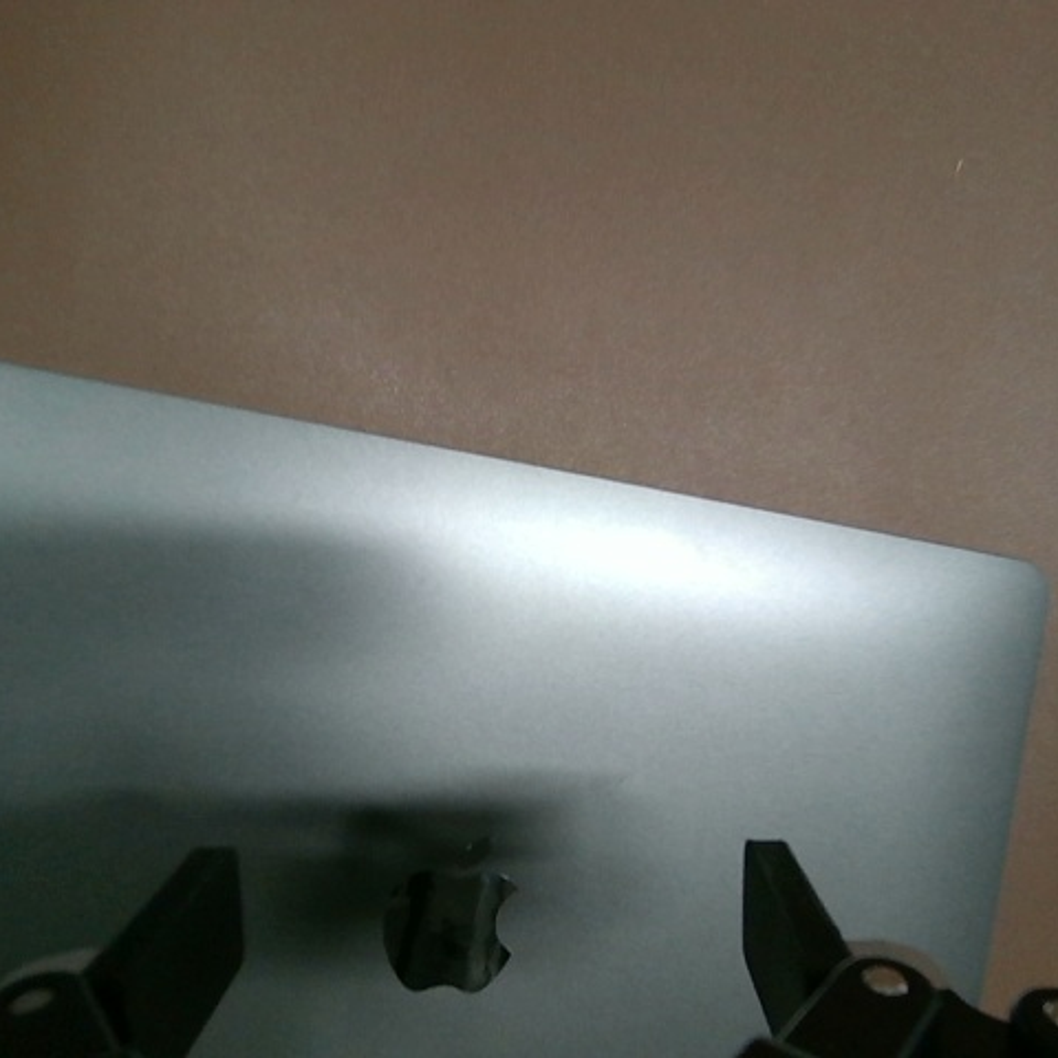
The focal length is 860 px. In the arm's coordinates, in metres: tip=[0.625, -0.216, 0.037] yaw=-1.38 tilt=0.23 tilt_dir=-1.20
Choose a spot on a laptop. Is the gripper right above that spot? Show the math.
Laptop: at (148, 627)
Going straight down, the gripper lands at: (470, 797)
Offset right in the image ≈ -0.068 m
Offset up in the image ≈ 0.044 m
Image right, in the arm's axes = (cos(yaw), sin(yaw)) = (cos(-1.38), sin(-1.38)) = (0.190, -0.982)
Image up, in the arm's axes = (-sin(yaw), cos(yaw)) = (0.982, 0.190)
Move = offset right × image right + offset up × image up = -0.068 × (0.190, -0.982) + 0.044 × (0.982, 0.190) = (0.030, 0.075) m
New position = tip + move = (0.625, -0.216) + (0.030, 0.075) = (0.655, -0.141) m
Distance to move = √(0.030² + 0.075²) = 0.081 m
Lined up (within 0.02 m)? 0.081 ≥ 0.02, so no
